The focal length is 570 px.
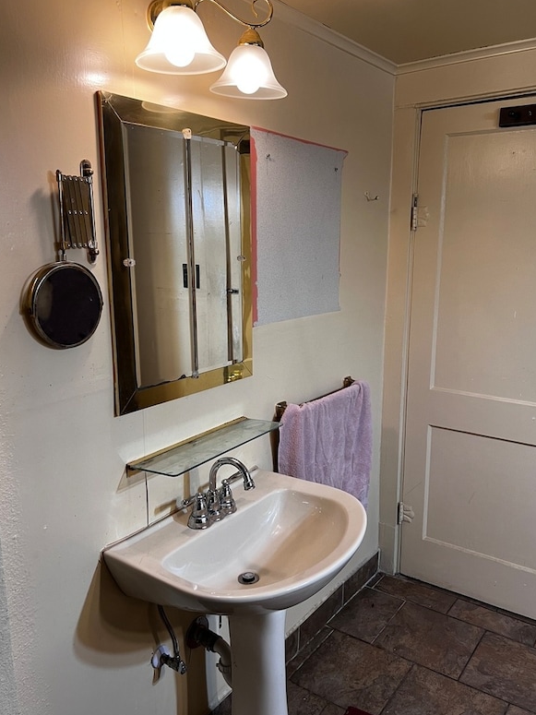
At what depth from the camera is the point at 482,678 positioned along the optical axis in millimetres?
1998

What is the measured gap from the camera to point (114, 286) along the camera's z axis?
4.17 ft

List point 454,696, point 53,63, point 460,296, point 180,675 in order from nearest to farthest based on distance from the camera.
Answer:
1. point 53,63
2. point 180,675
3. point 454,696
4. point 460,296

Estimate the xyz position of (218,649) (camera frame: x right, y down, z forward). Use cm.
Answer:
(-14, 81, 159)

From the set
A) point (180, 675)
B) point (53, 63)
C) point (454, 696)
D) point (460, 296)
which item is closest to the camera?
point (53, 63)

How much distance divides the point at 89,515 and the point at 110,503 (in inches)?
2.3

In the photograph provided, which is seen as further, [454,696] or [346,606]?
[346,606]

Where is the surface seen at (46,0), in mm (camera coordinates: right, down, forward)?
(-422, -680, 1082)

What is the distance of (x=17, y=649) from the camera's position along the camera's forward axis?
3.87 feet

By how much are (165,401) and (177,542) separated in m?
0.35

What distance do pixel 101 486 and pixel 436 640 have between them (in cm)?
158

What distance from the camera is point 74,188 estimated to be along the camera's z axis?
115 cm

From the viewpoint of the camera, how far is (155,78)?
133 centimetres

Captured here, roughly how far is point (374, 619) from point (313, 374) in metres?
1.08

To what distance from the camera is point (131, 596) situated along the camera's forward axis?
1388 mm

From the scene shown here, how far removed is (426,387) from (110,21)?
1794 mm

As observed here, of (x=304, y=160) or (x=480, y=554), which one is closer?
(x=304, y=160)

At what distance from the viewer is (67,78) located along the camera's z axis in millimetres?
1139

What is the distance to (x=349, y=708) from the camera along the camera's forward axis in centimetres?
187

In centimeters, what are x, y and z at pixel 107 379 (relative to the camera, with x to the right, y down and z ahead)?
(-36, 5, 129)

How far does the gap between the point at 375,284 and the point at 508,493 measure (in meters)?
1.01

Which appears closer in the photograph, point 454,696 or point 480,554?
point 454,696

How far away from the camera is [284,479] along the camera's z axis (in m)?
1.74
